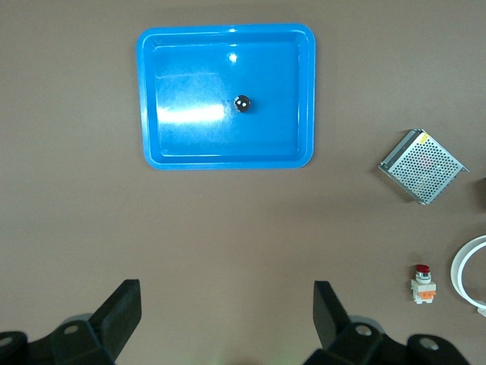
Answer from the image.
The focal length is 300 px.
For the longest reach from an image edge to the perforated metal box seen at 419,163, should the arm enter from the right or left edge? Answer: left
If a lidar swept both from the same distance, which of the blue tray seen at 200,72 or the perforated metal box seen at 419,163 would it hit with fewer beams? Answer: the perforated metal box
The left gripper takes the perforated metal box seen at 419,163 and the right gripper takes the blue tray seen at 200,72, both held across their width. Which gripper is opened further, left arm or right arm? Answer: right arm
